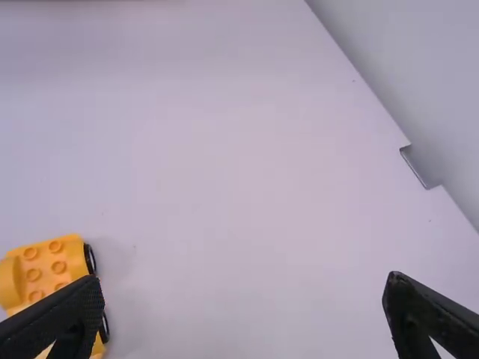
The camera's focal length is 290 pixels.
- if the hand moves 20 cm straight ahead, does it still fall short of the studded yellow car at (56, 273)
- No
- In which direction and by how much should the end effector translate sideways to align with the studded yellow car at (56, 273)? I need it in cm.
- About 13 cm to the left.
